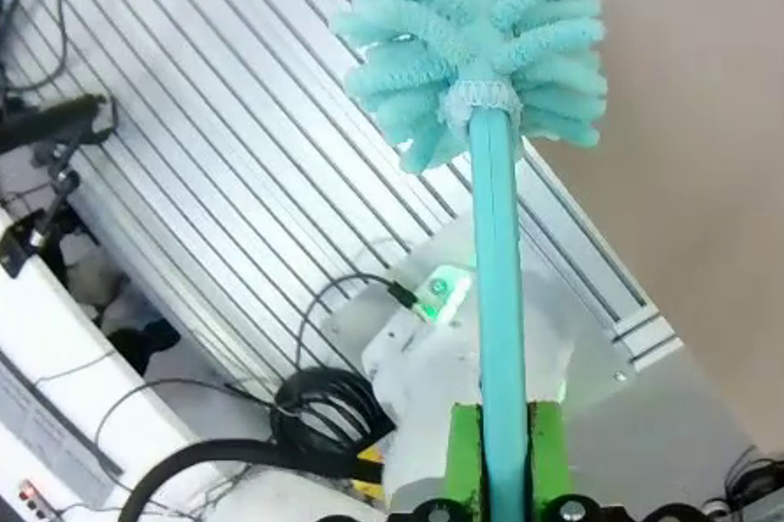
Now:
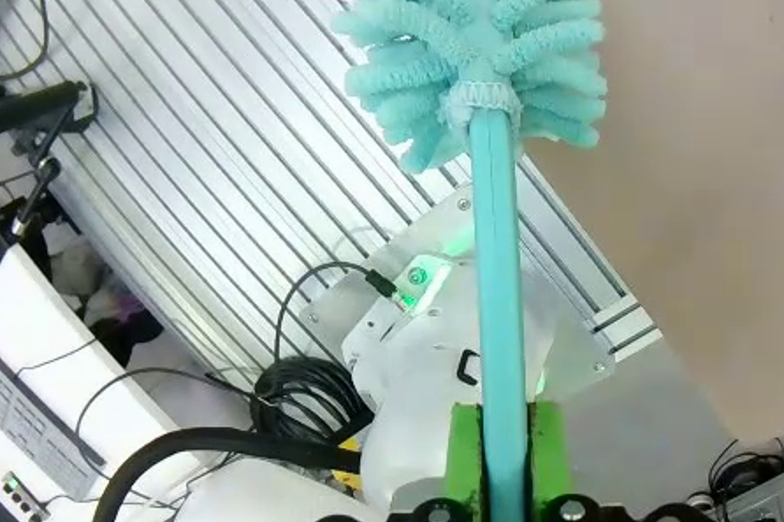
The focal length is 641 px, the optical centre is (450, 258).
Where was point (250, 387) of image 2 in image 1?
[270, 397]
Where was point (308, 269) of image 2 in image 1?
[329, 281]
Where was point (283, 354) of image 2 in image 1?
[304, 364]
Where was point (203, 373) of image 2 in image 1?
[222, 383]
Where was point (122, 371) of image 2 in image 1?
[141, 382]
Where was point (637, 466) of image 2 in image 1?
[653, 474]
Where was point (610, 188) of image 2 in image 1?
[632, 198]
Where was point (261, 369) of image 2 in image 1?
[281, 380]
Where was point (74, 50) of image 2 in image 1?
[93, 62]
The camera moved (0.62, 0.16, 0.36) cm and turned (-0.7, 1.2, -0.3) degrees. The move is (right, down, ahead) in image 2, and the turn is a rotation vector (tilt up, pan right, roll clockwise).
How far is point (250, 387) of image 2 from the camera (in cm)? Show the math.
In image 1: (270, 397)
Lens distortion: too large to triangulate
Depth ~ 75.1 cm
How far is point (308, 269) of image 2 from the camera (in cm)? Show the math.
In image 1: (329, 281)
Lens distortion: small
Corrected for the turn = (329, 281) rotated by (0.7, -1.2, 0.3) degrees = (315, 273)
Parallax in x = 315 - 308 = 7 px, too small to triangulate
Depth ~ 66.2 cm
